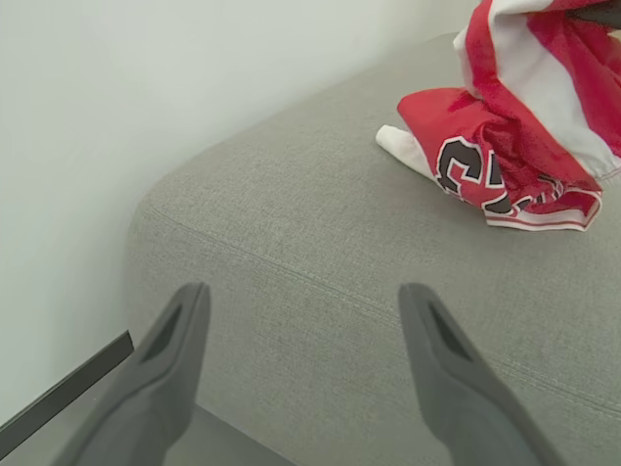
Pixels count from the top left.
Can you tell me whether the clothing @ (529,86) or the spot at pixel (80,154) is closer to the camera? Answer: It looks like the clothing @ (529,86) is nearer.
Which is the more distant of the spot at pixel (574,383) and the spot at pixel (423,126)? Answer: The spot at pixel (423,126) is the farther one.
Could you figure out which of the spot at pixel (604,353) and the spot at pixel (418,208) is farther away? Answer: The spot at pixel (418,208) is further away.
